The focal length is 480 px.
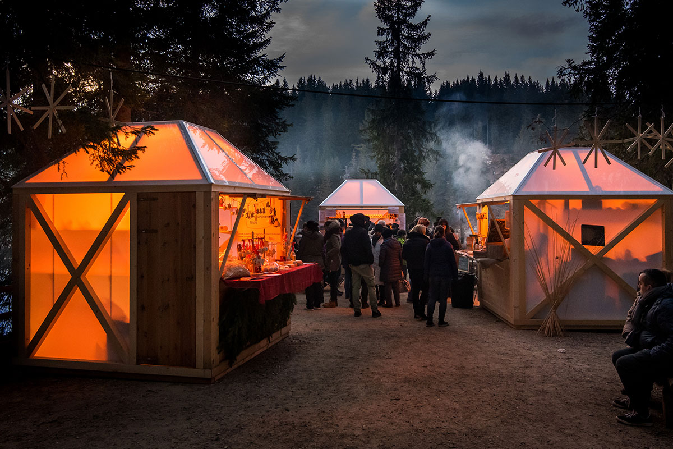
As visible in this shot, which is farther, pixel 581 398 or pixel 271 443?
pixel 581 398

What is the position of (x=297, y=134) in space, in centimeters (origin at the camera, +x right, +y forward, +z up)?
(-559, 6819, 1283)

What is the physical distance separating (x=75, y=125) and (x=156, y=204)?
1.36 m

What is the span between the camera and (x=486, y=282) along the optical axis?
31.9ft

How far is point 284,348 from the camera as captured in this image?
681 cm

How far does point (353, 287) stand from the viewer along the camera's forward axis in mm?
8961

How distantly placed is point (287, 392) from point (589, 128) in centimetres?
525

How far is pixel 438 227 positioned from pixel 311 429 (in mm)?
4595

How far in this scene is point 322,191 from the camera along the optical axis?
181 feet

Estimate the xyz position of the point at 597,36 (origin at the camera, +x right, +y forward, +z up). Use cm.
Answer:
(602, 1096, 433)

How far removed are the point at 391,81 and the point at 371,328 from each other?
71.2ft

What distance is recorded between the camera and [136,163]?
5.60 metres

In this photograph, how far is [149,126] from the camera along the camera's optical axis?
5828 mm

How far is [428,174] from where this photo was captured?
2282 inches

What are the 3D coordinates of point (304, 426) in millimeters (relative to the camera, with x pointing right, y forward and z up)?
(-274, 4105, -1742)

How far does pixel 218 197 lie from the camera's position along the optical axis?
5.27 meters

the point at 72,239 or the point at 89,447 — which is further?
the point at 72,239

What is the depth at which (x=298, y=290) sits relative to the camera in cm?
675

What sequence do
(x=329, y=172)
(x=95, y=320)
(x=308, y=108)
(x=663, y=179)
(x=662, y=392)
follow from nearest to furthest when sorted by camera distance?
(x=662, y=392)
(x=95, y=320)
(x=663, y=179)
(x=329, y=172)
(x=308, y=108)

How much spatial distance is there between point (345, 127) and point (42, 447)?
63599 millimetres

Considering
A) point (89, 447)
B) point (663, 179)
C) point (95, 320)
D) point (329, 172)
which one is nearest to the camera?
point (89, 447)

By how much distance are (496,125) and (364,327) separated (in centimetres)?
6713

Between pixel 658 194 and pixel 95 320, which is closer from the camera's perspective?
pixel 95 320
